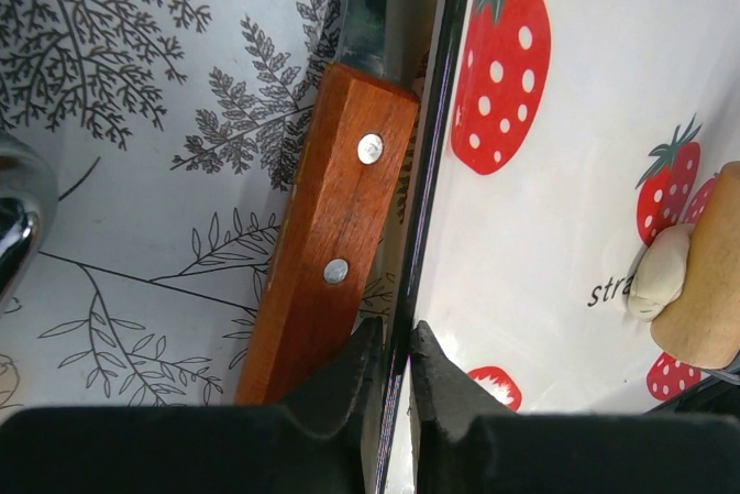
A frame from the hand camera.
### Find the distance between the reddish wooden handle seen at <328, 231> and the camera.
11.1 centimeters.

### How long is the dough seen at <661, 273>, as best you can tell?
5.2 centimeters.

